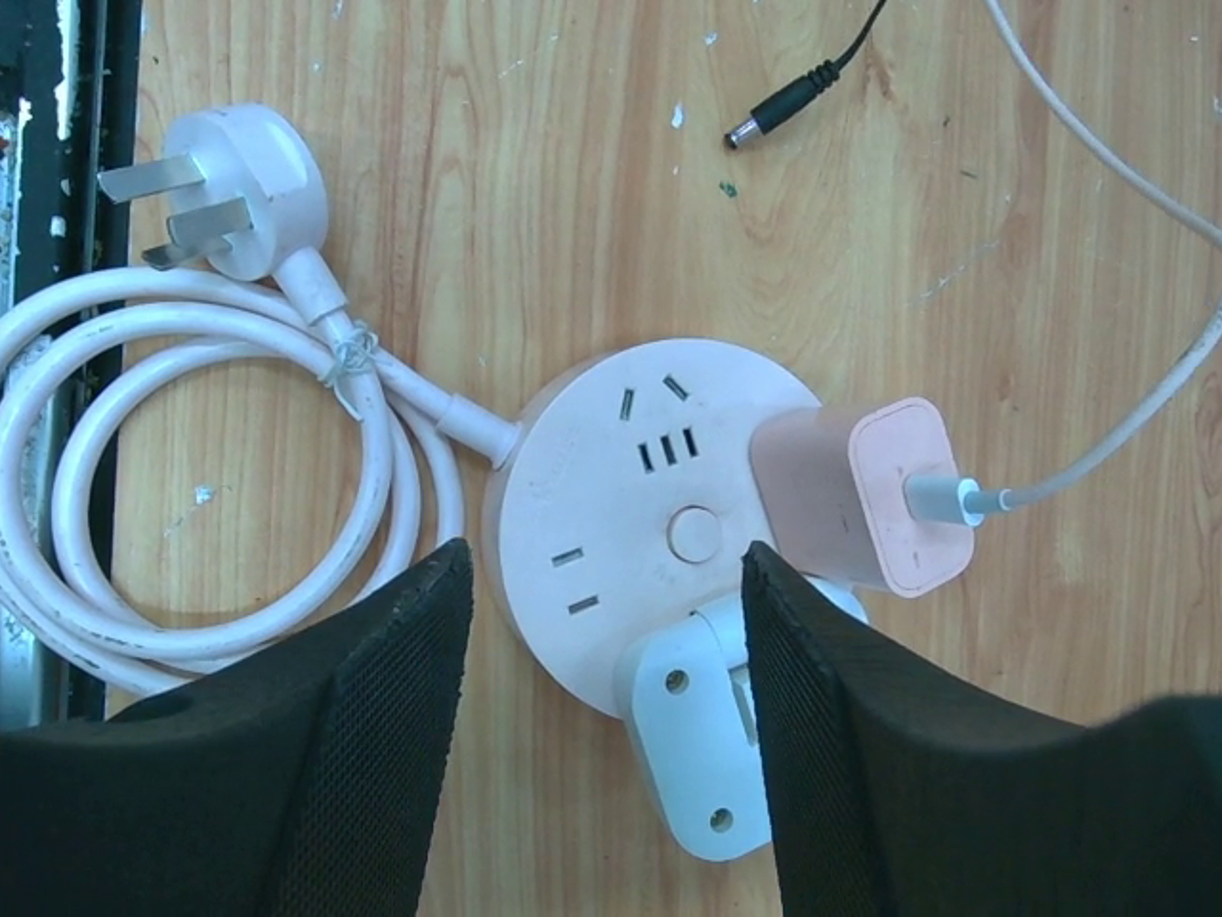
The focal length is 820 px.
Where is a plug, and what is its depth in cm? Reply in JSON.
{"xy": [237, 176], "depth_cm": 17.4}
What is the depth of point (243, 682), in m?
0.083
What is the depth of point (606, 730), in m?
0.235
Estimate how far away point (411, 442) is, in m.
0.212
